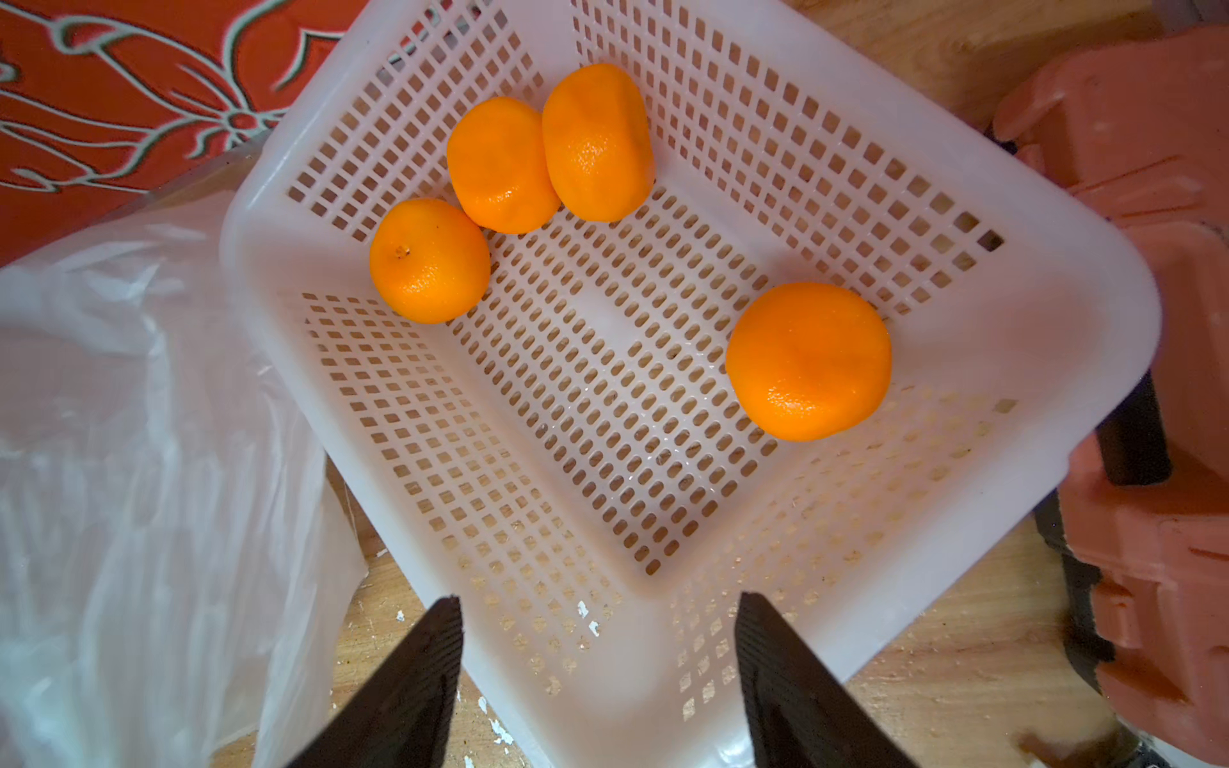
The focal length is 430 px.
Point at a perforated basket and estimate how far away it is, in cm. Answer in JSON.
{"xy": [570, 481], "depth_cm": 27.8}
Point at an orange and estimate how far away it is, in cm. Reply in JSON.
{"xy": [808, 356], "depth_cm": 20.3}
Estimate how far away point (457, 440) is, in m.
0.254
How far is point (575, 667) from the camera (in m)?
0.191
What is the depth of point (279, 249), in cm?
25.8
